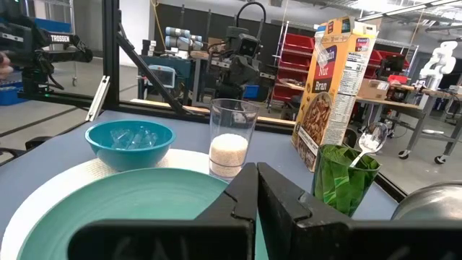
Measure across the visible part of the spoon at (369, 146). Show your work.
Actual span ~ 3.1 cm
Edge pixels: (359, 140), (377, 150)
Span in the image = sqrt((377 - 359)**2 + (150 - 140)**2) = 21 px
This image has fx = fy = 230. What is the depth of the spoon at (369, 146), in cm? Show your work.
Depth = focal length * actual span / span in the image = 230 * 3.1 / 21 = 34.0 cm
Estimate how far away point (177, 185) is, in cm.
36.5
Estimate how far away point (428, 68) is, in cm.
297.9
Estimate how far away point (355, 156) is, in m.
0.372
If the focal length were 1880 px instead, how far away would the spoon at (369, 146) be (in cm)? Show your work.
Depth = focal length * actual span / span in the image = 1880 * 3.1 / 21 = 277.5 cm
